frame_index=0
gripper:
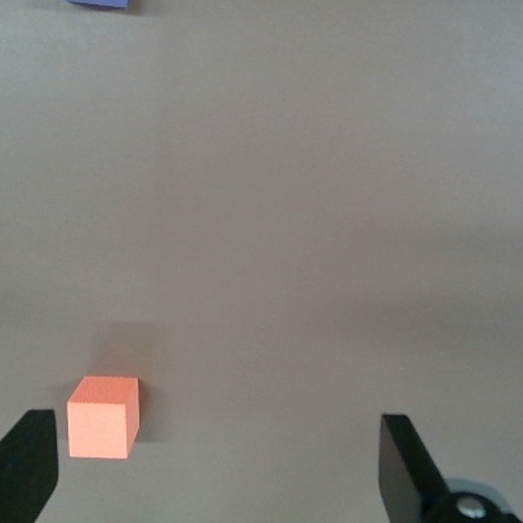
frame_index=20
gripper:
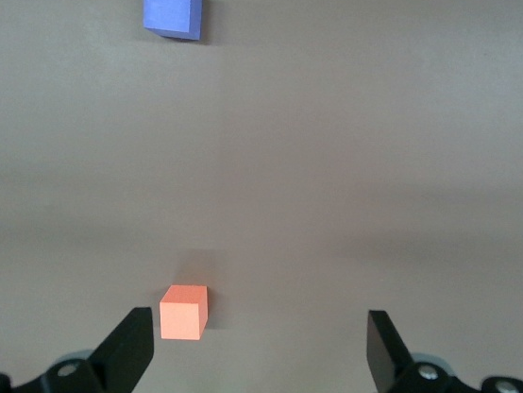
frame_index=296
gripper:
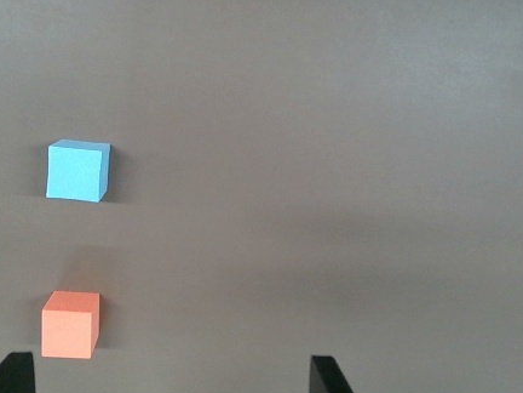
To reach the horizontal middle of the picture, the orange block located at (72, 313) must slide right.
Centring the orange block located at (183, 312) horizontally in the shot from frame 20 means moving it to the right.
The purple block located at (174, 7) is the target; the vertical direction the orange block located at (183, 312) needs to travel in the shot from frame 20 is up.
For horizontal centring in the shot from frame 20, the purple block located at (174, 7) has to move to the right.
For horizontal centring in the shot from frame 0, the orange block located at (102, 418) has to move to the right.
